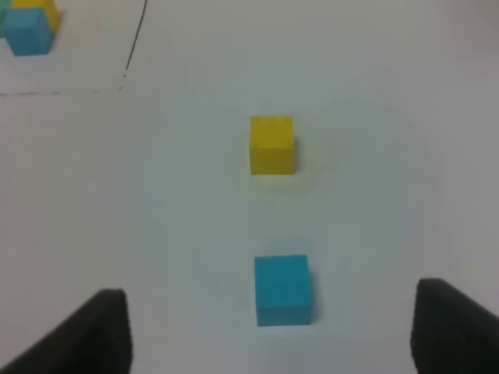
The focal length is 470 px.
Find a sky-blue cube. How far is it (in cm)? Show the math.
Position in the image: (281, 291)
Endpoints: (283, 256), (285, 325)
Size in pixels = sqrt((285 - 283)^2 + (325 - 256)^2) = 69 px
Real size ≈ 5.2 cm
Distance = focal length * real size / size in pixels = 470 * 5.2 / 69 = 35.4 cm
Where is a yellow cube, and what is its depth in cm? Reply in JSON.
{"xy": [272, 145], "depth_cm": 42.6}
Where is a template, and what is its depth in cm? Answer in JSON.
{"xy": [26, 26], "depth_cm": 55.6}
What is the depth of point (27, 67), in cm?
56.6
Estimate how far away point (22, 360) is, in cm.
8.5
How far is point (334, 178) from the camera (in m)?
0.45
